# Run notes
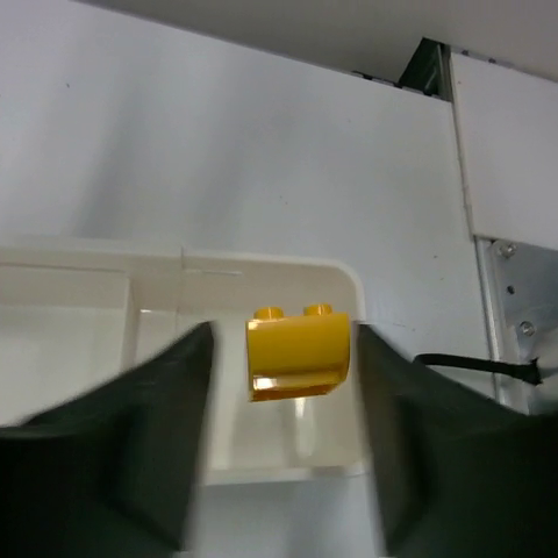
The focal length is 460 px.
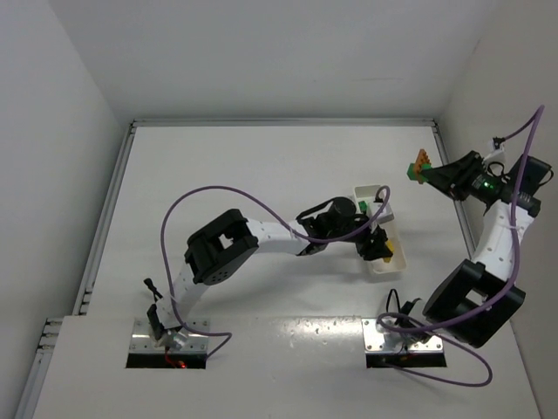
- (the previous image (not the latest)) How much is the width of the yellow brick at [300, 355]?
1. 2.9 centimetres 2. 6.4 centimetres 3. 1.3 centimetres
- 1
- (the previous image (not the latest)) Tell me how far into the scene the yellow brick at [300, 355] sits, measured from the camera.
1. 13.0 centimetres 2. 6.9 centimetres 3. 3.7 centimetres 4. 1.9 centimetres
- 1
